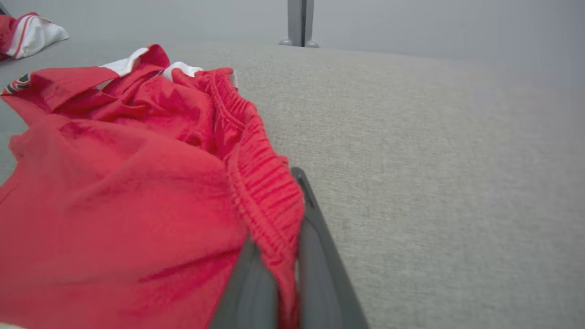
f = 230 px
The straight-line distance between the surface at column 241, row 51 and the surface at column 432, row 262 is 0.330 m.
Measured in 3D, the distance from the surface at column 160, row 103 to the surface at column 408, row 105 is 0.242 m.
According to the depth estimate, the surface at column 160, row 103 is 0.197 m from the camera.
